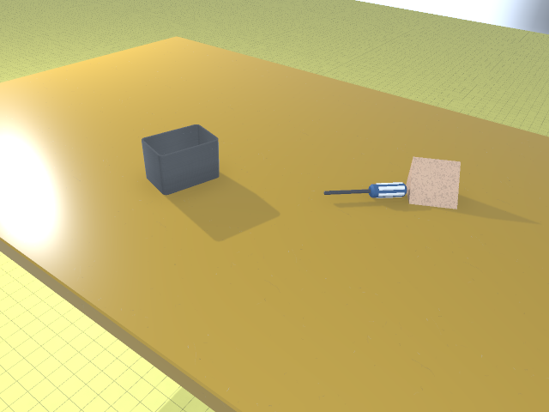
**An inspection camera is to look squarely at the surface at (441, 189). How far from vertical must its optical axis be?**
approx. 48 deg

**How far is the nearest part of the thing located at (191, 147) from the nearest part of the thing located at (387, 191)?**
approx. 0.163 metres

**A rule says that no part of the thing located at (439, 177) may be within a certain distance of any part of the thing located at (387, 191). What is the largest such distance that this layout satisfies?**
approx. 0.004 metres

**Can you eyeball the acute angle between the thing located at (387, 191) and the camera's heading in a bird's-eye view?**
approx. 80 deg

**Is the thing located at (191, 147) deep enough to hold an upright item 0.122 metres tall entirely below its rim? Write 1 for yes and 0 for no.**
0

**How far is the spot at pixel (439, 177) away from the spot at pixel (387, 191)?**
approx. 0.081 metres

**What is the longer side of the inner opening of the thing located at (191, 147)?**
approx. 0.090 metres

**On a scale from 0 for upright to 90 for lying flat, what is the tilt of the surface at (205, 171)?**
approx. 0 deg

